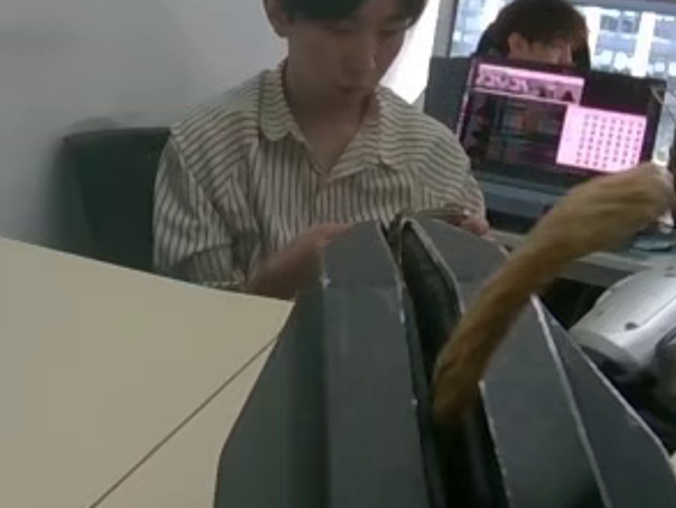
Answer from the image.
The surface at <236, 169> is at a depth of 115.2 centimeters.
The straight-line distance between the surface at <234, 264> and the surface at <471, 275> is 111.6 centimeters.
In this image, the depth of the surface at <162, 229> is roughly 117.9 centimeters.
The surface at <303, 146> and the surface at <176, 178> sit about 16.9 centimeters from each other.
